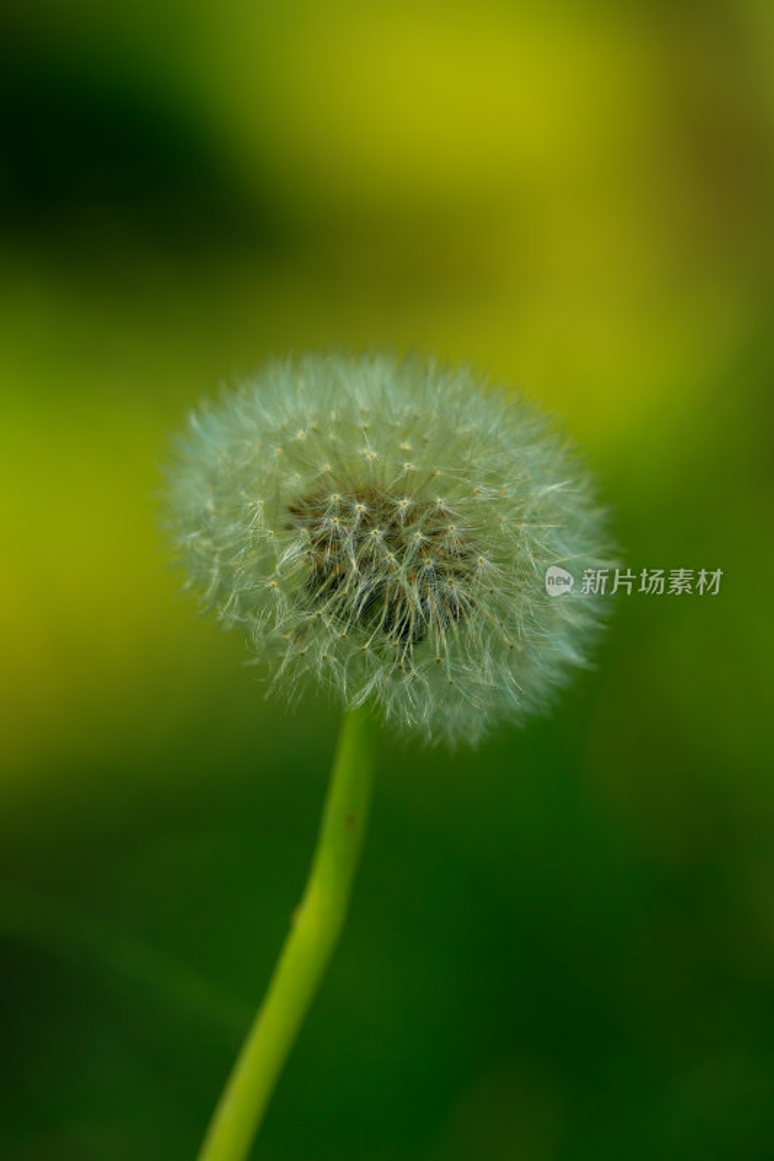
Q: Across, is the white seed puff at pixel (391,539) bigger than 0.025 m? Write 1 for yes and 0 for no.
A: 1
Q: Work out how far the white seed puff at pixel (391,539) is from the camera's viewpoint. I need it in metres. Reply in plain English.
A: That's 0.149 m.
